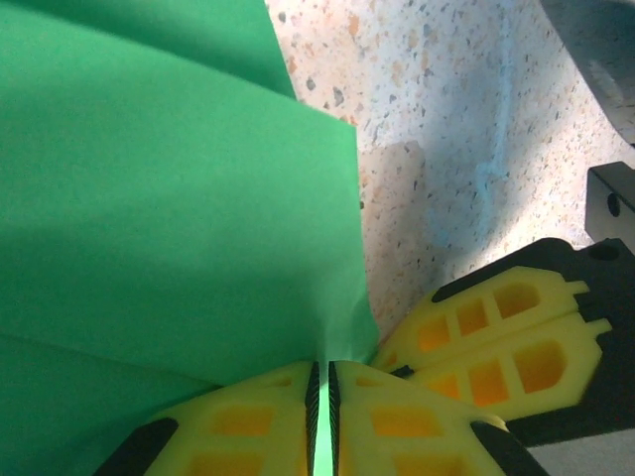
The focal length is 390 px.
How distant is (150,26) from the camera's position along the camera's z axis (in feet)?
0.165

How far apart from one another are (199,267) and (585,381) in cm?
7.4

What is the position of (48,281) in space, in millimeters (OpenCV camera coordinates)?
(-34, 6, 48)

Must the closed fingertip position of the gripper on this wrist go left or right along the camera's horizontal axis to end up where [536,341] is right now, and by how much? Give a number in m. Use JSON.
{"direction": "right", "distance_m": 0.047}

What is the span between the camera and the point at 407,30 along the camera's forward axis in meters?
0.087

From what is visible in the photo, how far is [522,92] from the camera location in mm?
136

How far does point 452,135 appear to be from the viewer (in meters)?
0.112

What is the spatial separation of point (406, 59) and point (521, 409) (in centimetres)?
7.9

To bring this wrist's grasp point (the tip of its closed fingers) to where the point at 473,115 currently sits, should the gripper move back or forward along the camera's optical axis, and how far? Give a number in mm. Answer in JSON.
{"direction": "forward", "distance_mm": 24}

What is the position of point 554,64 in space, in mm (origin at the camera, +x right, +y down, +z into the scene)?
(93, -68, 150)

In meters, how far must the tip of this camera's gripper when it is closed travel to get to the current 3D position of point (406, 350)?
0.027

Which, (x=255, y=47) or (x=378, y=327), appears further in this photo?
(x=378, y=327)

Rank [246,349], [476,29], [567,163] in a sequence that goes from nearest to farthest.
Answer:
[246,349] < [476,29] < [567,163]

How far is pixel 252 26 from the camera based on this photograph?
6.0 centimetres

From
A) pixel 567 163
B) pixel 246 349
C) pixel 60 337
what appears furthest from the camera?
pixel 567 163

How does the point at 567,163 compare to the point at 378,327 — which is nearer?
the point at 378,327

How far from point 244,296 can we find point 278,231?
0.044 ft

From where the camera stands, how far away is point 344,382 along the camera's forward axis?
0.076 m

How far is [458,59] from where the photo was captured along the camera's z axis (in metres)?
0.104

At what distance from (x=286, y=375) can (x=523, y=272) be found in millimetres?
66

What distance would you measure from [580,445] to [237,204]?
0.072 meters

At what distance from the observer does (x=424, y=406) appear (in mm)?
67

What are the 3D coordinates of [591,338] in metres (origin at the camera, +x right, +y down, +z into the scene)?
(0.055, 0.020, 0.077)

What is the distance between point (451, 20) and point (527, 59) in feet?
0.173

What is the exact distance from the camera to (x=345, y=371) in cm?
8.0

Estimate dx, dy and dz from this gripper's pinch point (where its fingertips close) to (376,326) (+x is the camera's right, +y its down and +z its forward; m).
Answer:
(0.015, -0.009, 0.017)

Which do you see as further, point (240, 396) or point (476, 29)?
point (476, 29)
